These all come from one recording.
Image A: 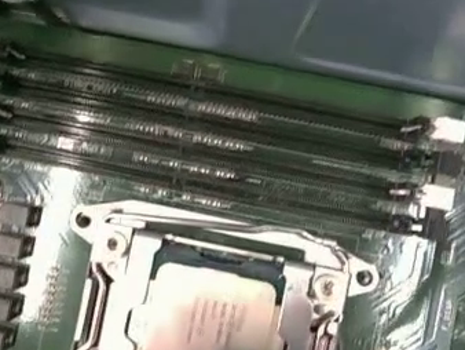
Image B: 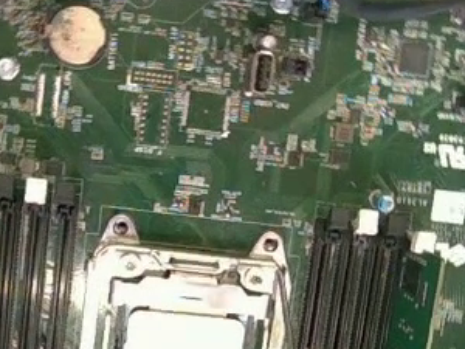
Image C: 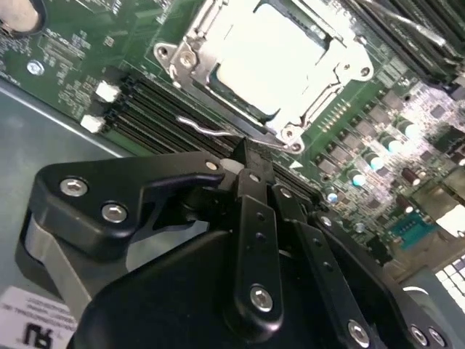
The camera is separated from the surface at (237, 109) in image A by 183 mm.
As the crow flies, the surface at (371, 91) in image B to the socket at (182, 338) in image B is 115 mm.
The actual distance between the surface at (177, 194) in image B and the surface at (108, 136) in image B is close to 33 mm.
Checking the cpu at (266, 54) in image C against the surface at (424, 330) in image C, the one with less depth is the surface at (424, 330) in image C.
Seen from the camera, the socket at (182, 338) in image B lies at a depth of 225 mm.
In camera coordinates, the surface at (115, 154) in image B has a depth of 223 mm.
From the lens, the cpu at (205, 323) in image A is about 173 mm away.
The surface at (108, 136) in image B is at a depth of 222 mm.
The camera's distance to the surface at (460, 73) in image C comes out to 146 mm.
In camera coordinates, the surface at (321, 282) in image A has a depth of 177 mm.
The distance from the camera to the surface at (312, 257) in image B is 234 mm.
